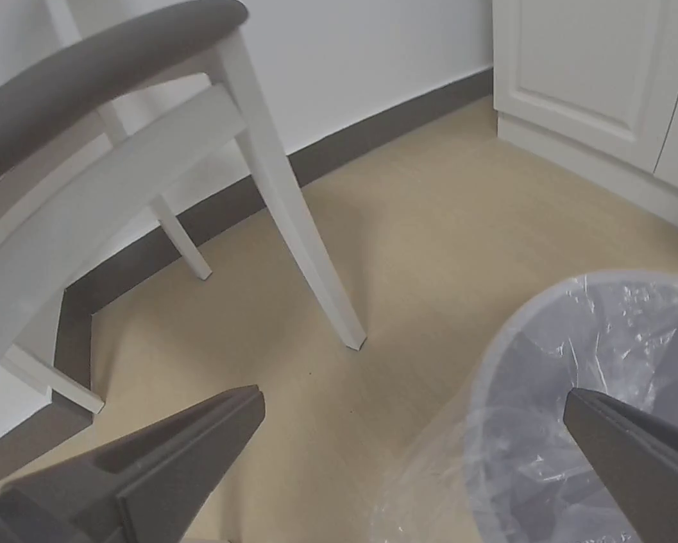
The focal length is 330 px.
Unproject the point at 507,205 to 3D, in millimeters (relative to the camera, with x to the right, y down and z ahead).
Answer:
(326, -125, 581)

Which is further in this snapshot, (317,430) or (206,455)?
(317,430)

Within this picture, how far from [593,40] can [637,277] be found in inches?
18.94

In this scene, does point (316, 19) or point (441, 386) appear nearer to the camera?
point (441, 386)

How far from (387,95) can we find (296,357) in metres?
0.645

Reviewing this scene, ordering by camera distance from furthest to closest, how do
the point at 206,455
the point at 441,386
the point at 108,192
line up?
the point at 441,386, the point at 108,192, the point at 206,455

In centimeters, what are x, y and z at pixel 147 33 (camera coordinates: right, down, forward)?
(-10.8, -12.0, 14.1)

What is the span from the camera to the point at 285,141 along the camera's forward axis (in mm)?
716

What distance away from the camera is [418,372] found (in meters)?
0.438

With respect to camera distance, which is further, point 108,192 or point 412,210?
point 412,210

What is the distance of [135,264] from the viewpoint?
0.707m

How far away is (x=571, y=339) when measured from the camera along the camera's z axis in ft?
0.659

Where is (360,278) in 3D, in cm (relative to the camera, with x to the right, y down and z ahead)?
(3.6, 1.2, 57.3)

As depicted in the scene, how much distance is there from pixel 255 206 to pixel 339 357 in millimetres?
441

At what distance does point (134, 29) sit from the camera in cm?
13.9

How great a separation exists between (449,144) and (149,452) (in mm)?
855

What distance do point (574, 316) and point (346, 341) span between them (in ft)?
1.075

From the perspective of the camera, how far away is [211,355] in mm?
556

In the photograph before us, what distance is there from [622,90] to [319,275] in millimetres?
574

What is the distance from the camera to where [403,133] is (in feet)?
2.771

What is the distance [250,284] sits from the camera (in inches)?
25.14

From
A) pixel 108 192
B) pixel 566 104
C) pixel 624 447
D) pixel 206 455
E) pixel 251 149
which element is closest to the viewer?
pixel 624 447

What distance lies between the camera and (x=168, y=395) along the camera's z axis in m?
0.527
